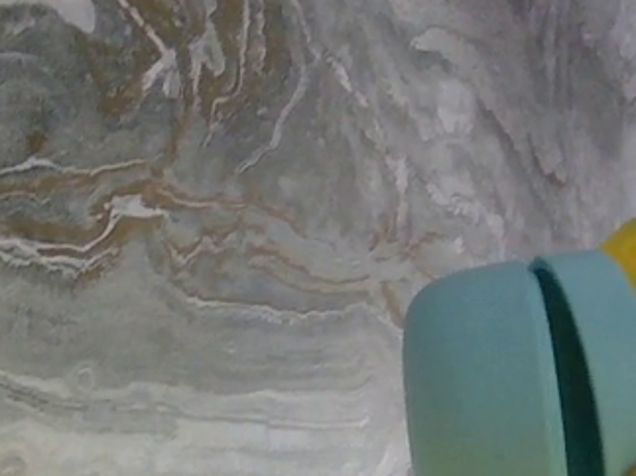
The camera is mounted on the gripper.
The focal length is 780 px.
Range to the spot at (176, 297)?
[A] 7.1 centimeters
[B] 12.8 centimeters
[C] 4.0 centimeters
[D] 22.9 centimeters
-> B
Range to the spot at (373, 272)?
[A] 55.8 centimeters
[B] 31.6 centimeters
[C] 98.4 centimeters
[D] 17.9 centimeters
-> D
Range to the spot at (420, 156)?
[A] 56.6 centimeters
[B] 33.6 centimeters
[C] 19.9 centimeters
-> C
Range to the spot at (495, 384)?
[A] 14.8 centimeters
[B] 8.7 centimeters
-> B
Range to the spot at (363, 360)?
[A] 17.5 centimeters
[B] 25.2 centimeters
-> A
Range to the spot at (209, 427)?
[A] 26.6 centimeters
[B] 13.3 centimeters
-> B
